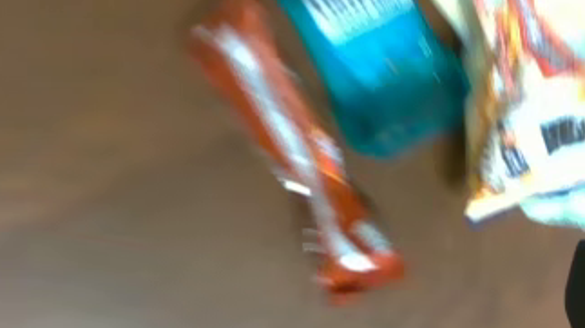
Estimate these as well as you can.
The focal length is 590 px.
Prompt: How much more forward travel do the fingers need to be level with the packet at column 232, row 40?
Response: 26.5 cm.

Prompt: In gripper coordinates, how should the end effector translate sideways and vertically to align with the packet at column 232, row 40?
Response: 1.4 cm to the left, then 4.9 cm down.

